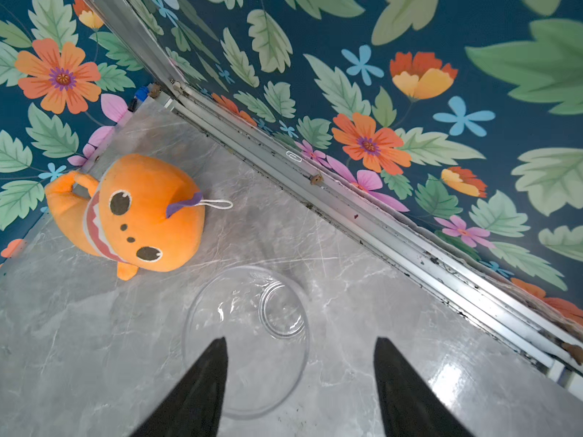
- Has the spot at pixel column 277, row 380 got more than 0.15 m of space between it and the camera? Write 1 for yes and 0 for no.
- 1
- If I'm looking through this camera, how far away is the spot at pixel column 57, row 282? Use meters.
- About 0.348 m from the camera.
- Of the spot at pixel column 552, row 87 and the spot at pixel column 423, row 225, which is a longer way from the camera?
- My answer is the spot at pixel column 423, row 225.
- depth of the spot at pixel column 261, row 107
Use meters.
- I'd say 0.331 m.
